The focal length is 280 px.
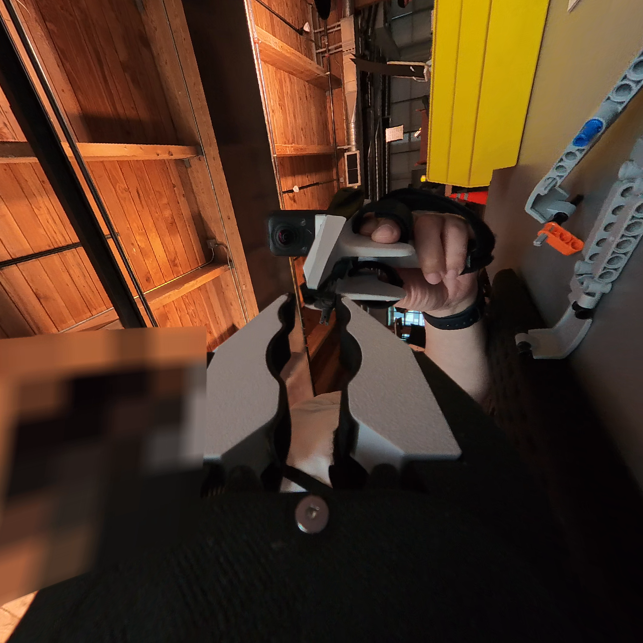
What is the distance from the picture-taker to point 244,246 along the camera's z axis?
339.0cm

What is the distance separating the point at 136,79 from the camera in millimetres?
2533

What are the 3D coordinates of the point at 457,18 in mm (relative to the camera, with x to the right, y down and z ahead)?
(138, -310, 285)

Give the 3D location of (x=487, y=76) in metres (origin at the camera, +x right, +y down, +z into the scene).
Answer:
(0.179, -0.267, 0.305)

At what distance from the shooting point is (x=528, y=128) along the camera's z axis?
307 mm

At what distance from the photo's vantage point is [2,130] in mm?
1798

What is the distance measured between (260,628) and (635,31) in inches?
10.17

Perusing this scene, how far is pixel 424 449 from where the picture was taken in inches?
2.58

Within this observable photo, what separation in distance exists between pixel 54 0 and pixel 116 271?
77.31 inches

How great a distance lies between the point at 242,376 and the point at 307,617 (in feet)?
0.182

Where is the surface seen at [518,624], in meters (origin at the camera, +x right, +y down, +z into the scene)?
(0.027, 0.042, 0.040)

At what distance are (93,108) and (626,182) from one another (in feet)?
11.036

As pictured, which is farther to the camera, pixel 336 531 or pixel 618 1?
pixel 618 1

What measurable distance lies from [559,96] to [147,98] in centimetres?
363.0

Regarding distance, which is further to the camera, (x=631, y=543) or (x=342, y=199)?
(x=342, y=199)

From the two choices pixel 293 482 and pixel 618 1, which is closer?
pixel 618 1

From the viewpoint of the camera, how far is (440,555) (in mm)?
46

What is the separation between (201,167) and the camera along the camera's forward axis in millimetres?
3059

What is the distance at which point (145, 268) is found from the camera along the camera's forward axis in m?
2.772

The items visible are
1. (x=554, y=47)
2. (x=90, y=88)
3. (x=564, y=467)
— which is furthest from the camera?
(x=90, y=88)

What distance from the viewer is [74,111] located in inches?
83.98

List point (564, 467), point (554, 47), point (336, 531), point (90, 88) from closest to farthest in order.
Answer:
point (336, 531)
point (564, 467)
point (554, 47)
point (90, 88)
